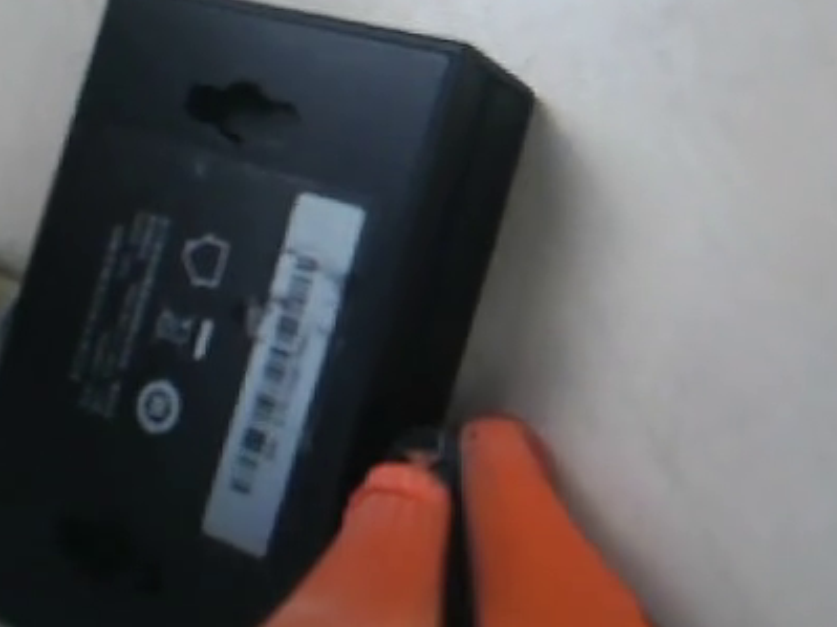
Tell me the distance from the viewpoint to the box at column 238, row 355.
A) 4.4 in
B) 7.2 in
A

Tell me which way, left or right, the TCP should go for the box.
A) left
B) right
A

